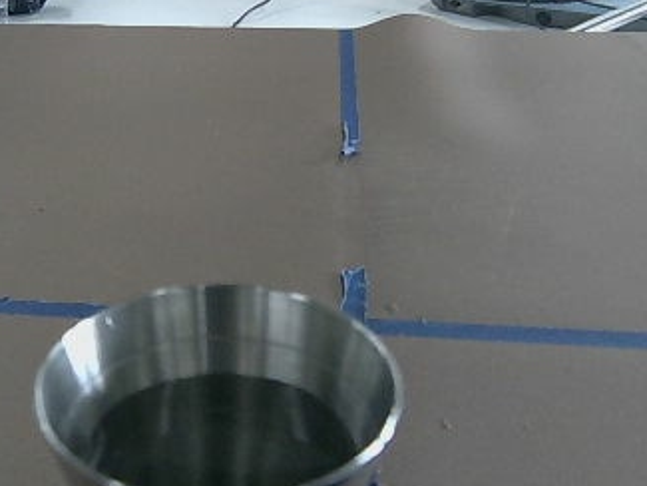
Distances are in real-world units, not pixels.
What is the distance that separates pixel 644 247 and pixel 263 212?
0.162m

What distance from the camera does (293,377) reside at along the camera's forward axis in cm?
14.3

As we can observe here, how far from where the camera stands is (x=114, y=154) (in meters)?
0.478

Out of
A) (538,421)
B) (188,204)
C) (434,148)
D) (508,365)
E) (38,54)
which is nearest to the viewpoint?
(538,421)

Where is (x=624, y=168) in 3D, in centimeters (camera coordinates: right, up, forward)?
(14.8, 3.8, 48.1)

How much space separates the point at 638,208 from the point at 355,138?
145mm

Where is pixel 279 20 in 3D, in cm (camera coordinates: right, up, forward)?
(-5.3, 27.1, 112.0)

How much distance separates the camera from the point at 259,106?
547mm

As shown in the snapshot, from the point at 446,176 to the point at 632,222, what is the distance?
0.285ft

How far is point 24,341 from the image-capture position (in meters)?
0.326

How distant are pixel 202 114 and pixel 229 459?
1.339 ft

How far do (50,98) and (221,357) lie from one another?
449mm

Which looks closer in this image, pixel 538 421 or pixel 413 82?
pixel 538 421

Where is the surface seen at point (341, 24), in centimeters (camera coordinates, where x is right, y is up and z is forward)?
(2.2, 26.0, 110.4)

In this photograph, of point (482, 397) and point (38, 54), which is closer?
point (482, 397)

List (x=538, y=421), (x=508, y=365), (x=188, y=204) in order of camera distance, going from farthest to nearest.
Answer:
(x=188, y=204)
(x=508, y=365)
(x=538, y=421)

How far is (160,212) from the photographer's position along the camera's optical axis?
1.382 feet

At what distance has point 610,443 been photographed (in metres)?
0.296

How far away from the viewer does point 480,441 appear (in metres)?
0.294

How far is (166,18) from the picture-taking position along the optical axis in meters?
1.118

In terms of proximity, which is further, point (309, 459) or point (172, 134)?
point (172, 134)

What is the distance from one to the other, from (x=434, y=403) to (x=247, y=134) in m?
0.242

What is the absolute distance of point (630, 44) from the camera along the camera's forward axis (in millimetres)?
675
